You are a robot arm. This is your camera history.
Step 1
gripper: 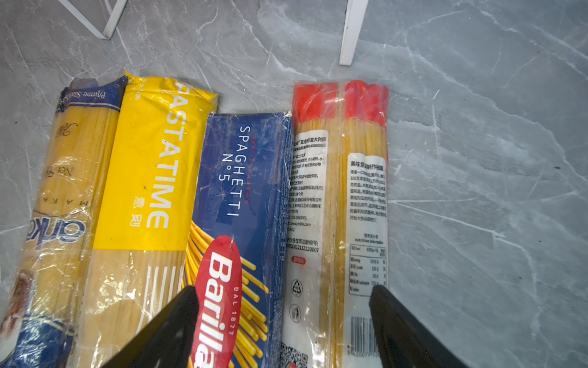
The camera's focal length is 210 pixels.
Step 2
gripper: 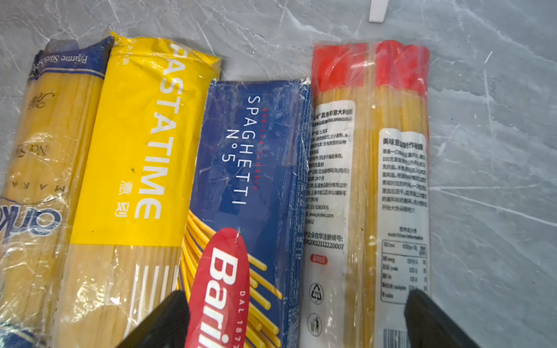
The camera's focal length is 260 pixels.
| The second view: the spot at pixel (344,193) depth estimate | 154 millimeters. |
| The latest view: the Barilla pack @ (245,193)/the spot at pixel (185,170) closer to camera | The Barilla pack @ (245,193). |
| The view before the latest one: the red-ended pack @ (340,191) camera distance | 154 millimeters. |
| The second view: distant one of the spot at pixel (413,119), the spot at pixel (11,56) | The spot at pixel (11,56). |
